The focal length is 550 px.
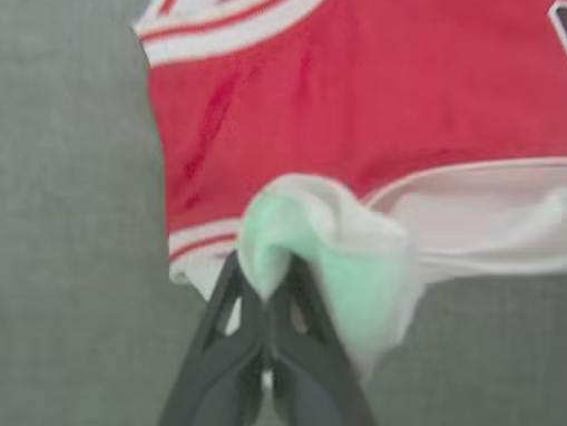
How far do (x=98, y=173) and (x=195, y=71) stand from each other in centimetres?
5.4

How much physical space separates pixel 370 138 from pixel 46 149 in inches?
4.83

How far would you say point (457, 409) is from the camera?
20.7 cm

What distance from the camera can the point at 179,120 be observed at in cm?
19.5

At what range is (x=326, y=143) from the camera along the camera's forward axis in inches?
7.35

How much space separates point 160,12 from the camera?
213mm

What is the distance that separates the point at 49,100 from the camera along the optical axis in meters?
0.210

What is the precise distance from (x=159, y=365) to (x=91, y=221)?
0.058m

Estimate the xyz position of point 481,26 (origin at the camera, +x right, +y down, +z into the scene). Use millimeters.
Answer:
(72, -68, 196)

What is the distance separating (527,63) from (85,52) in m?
0.168

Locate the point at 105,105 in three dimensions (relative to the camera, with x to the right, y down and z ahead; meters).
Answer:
(-0.070, -0.042, 0.209)

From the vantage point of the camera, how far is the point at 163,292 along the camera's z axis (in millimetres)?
200

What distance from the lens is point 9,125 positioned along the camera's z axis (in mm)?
209

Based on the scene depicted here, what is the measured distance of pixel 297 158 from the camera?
185 millimetres

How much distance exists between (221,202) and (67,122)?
0.074 metres

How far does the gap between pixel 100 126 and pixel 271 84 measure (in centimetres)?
6.9

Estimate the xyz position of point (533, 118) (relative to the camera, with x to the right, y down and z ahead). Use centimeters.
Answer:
(8.7, -3.3, 19.0)

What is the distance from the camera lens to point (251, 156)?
18.6 cm
